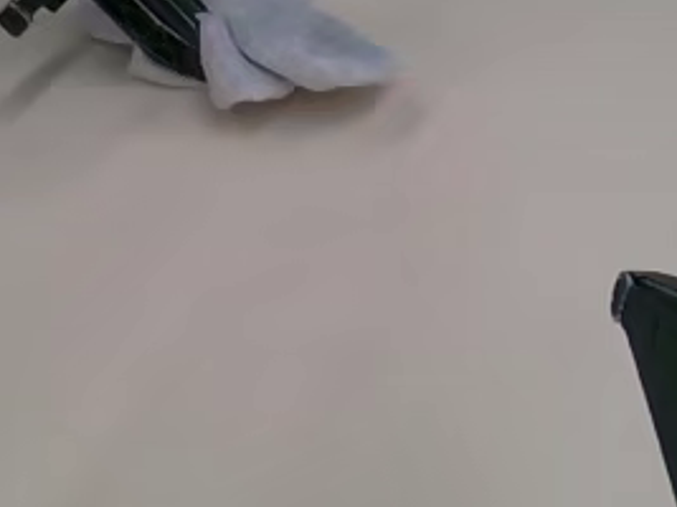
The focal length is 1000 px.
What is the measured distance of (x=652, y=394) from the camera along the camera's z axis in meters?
0.105

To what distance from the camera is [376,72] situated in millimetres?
403

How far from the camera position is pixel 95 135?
398 millimetres

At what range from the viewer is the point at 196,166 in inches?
14.93

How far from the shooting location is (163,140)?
394mm
